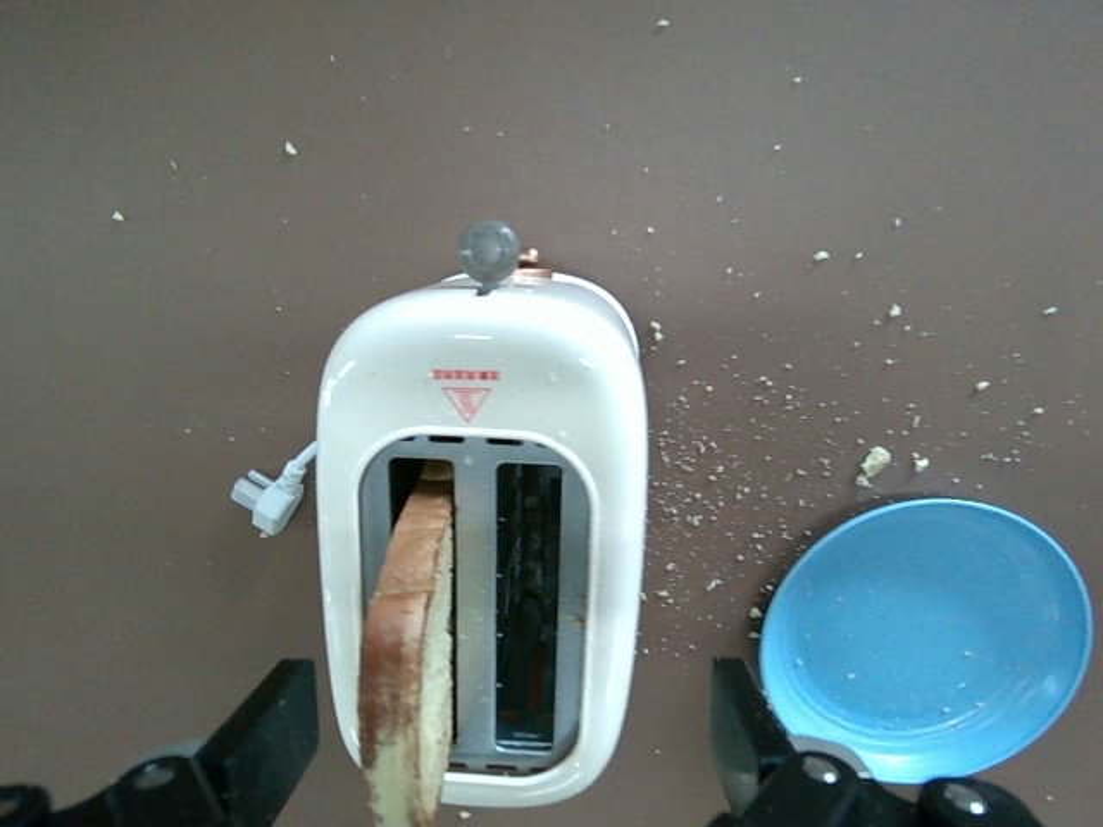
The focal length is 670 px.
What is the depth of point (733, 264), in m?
0.380
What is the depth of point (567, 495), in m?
0.253
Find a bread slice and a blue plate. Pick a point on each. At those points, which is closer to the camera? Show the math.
Bread slice: pixel (407, 636), depth ~ 20.4 cm
Blue plate: pixel (928, 629), depth ~ 42.5 cm
Depths: 20.4 < 42.5
Closer: bread slice
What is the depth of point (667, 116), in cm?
36.3
